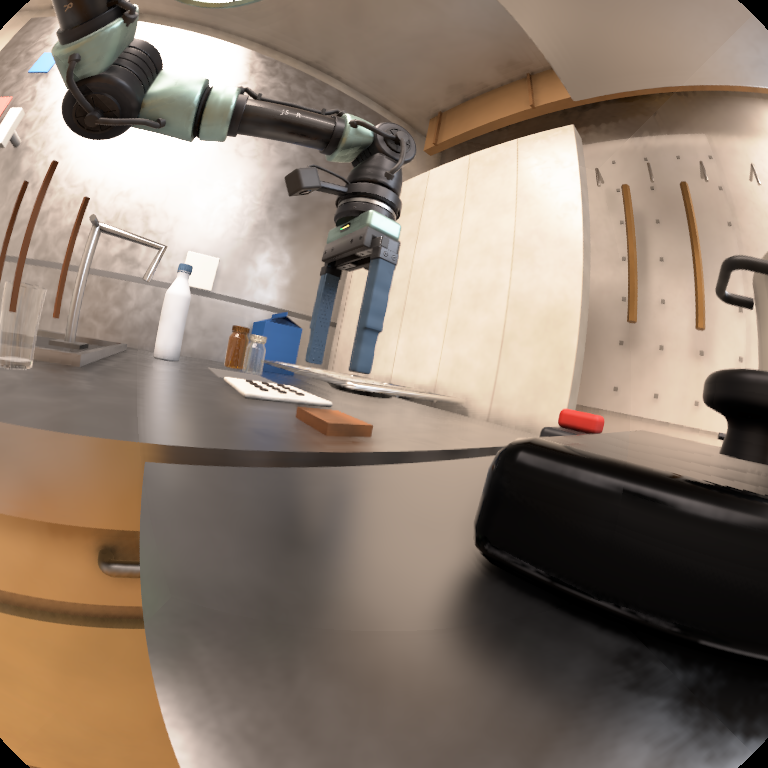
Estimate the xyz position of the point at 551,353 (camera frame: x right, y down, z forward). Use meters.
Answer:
(0.344, -0.063, 0.582)

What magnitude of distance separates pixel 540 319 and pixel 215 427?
631 mm

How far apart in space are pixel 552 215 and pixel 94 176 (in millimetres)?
1391

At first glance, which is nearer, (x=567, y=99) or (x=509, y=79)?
(x=567, y=99)

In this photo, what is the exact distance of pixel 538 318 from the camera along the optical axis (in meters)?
0.612

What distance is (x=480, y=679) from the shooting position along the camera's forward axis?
0.032m

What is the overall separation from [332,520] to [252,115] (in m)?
0.330

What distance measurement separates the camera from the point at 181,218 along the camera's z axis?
80.9 centimetres

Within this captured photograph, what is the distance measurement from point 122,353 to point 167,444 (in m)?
0.651

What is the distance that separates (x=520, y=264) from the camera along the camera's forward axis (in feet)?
2.144

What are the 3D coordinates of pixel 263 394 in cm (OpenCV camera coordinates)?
(-15.1, 1.3, 37.6)

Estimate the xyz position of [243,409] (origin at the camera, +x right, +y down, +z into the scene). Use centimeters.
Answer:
(-14.6, 2.6, 30.4)

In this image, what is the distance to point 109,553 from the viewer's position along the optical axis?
172 mm

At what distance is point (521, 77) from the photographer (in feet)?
3.084

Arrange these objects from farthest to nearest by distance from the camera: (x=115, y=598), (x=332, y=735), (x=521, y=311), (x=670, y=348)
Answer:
(x=670, y=348) > (x=521, y=311) > (x=115, y=598) > (x=332, y=735)

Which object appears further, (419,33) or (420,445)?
(419,33)

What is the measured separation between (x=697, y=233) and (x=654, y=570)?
49.14 inches

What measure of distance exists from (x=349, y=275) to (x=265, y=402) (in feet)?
3.219

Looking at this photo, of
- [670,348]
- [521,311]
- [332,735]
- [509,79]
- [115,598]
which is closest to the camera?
[332,735]

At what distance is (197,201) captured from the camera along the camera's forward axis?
0.828m

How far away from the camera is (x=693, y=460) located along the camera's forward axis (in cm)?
6.8

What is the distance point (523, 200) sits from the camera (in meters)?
0.649

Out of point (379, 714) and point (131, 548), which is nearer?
point (379, 714)
